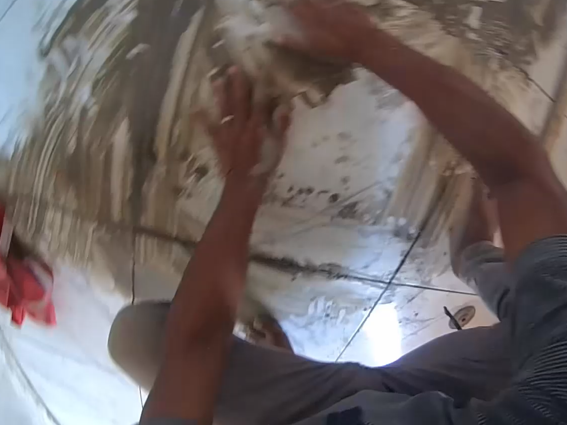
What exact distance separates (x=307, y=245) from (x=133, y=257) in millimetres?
327

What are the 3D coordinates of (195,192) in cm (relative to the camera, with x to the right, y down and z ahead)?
(-14.0, -3.1, 47.4)

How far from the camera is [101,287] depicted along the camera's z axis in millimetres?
552

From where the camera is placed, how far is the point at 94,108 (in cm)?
38.8

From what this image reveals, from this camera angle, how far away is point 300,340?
67.3 cm

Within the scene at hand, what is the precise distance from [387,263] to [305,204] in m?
0.218

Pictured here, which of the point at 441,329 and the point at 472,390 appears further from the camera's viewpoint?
the point at 441,329

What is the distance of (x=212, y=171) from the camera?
458mm

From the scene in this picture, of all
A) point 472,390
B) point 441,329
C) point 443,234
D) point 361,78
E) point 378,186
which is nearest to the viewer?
point 472,390

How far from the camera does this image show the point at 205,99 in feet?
1.322

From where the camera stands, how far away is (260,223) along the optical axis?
1.678 ft

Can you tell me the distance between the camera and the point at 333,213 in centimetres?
51.3

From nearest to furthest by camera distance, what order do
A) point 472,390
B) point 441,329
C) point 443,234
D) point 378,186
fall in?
point 472,390, point 378,186, point 443,234, point 441,329

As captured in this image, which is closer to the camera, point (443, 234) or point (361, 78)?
point (361, 78)

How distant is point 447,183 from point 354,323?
37.3 cm

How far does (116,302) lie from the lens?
571 millimetres

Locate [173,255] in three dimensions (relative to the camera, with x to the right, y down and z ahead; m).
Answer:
(-0.199, 0.076, 0.531)

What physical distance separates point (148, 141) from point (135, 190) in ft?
0.294

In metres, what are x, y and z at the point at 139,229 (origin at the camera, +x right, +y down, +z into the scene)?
(-0.253, 0.029, 0.501)

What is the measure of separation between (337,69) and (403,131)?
5.85 inches

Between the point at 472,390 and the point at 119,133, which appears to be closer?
the point at 472,390

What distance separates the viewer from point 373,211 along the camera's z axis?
1.694ft

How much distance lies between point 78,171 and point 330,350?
67.3 centimetres
